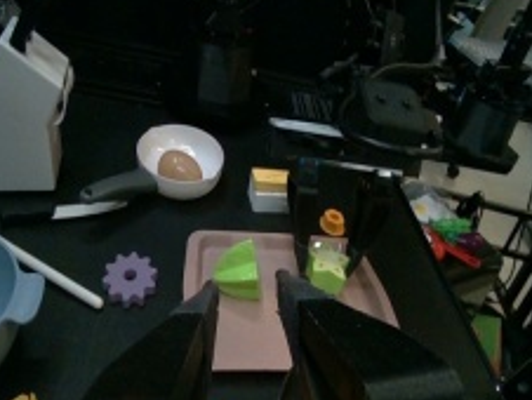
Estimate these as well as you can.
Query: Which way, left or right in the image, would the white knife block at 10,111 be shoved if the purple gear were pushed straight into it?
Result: left
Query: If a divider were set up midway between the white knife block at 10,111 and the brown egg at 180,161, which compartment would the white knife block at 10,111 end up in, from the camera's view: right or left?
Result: left
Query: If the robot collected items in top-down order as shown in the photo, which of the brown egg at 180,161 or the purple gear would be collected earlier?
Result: the brown egg
